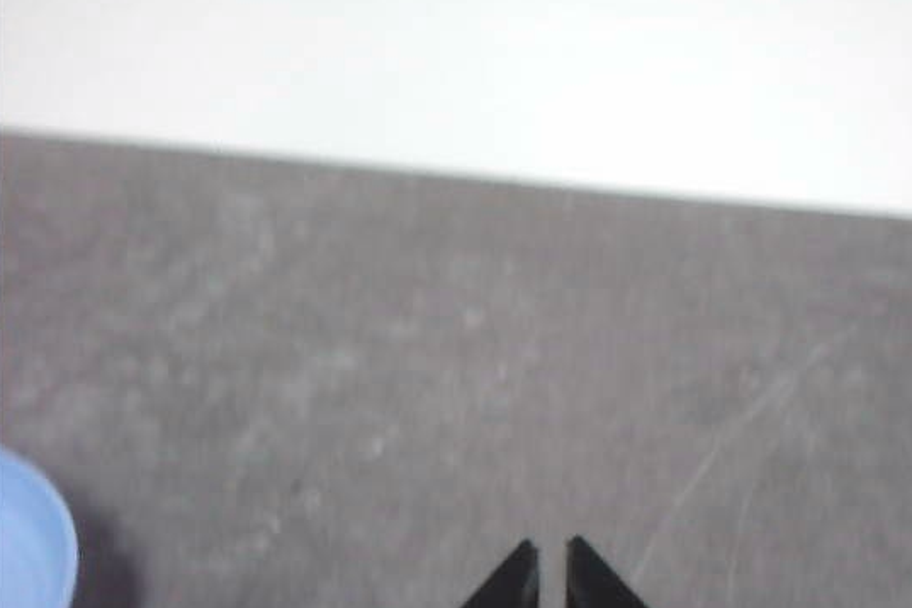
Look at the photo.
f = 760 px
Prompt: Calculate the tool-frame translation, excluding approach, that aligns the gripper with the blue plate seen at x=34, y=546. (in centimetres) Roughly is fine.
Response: Left: 18 cm, down: 8 cm.

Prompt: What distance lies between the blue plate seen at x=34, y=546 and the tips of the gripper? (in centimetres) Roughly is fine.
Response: 23 cm.

